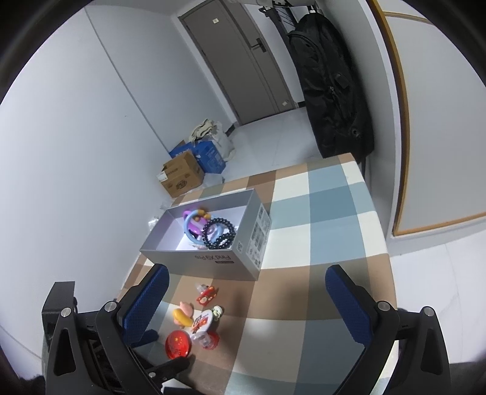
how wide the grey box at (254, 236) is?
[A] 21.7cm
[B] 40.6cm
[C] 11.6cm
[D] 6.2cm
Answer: C
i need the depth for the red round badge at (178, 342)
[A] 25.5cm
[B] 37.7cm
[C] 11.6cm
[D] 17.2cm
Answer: D
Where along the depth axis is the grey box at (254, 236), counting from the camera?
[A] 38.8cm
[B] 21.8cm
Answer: B
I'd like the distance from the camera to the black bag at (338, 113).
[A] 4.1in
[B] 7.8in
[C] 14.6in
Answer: C
